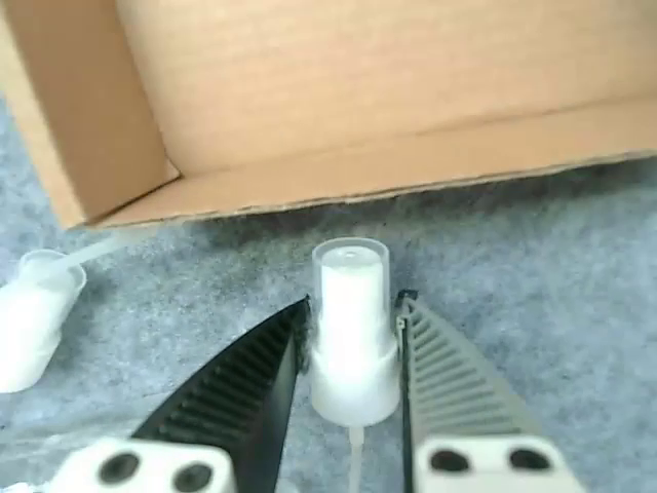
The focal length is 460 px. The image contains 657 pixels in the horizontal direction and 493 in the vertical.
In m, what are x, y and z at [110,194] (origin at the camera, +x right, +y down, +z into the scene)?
(-0.045, -0.011, 0.097)

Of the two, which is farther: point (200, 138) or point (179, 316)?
point (179, 316)

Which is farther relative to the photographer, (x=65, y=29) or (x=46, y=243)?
(x=46, y=243)

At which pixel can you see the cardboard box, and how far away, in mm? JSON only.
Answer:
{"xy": [308, 103], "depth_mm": 119}

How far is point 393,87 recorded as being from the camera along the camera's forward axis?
0.116m

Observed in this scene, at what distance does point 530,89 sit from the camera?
11.5 cm

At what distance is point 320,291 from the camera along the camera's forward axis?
119 mm

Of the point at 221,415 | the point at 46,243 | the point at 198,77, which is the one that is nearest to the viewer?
the point at 221,415

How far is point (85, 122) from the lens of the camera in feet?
0.310

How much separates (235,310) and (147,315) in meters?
0.029

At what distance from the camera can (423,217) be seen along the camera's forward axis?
13.0cm

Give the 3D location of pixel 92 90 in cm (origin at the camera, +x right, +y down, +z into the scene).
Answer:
(-5.0, -3.3, 9.8)

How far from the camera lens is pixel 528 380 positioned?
0.148 m

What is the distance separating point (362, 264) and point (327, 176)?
0.026 m

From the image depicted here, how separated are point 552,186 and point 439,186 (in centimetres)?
5.6

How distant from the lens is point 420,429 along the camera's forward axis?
8.5cm

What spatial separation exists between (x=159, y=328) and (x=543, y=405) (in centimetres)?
12.7

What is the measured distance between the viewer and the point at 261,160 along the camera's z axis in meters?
0.125
